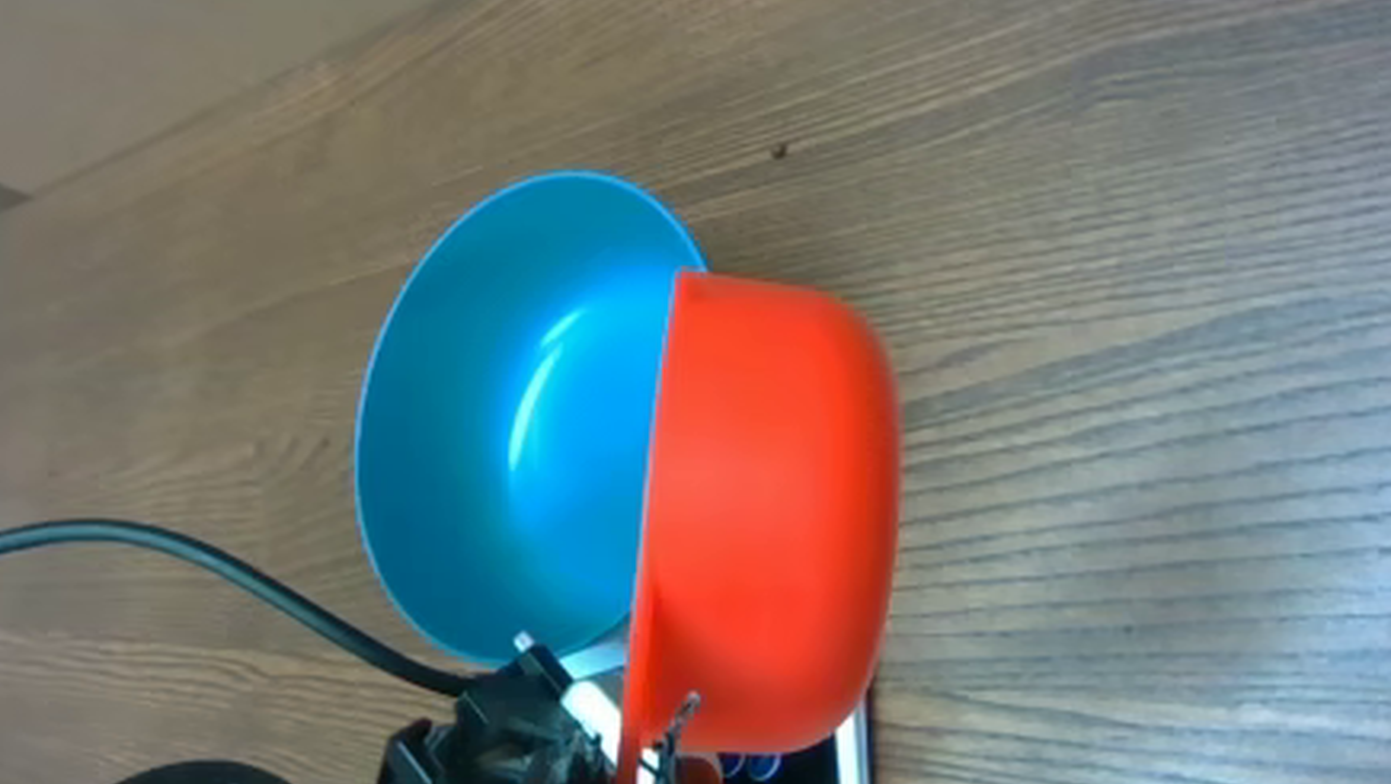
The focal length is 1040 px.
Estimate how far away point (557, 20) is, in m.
0.533
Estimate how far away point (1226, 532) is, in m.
0.306
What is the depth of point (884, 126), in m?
0.405
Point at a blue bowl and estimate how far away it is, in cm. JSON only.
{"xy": [516, 363], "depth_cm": 42.5}
